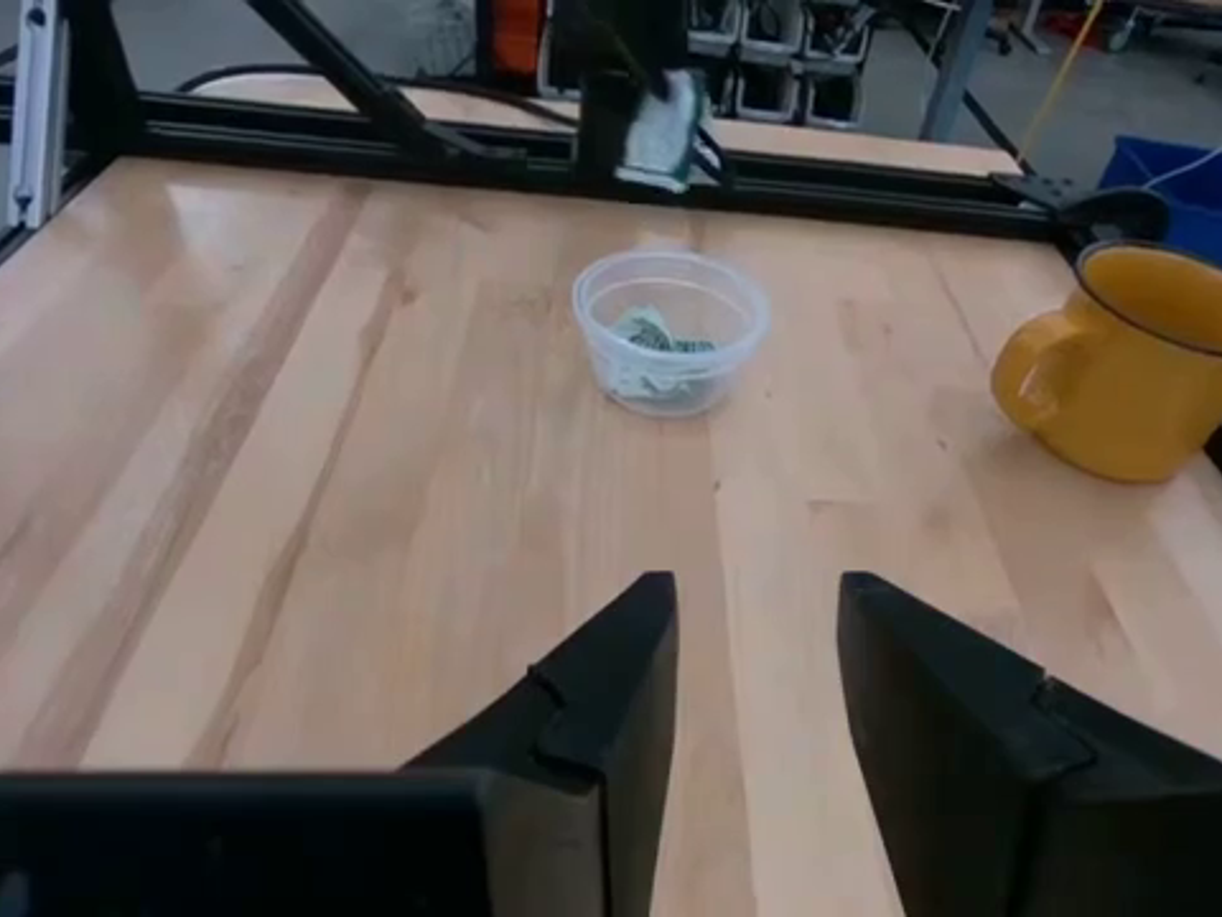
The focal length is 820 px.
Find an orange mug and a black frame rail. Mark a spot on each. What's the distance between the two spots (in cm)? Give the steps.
Orange mug: at (1123, 370), depth ~ 41.2 cm
Black frame rail: at (378, 141), depth ~ 61.2 cm
Offset in the image plane ~ 48.9 cm
Depth offset = 61.2 - 41.2 = 20.0 cm
Distance = sqrt(offset in the image plane**2 + depth offset**2) = sqrt(48.9**2 + 20.0**2) = 52.8 cm
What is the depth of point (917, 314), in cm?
56.0
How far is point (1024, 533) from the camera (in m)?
0.419
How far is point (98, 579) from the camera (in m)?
0.334
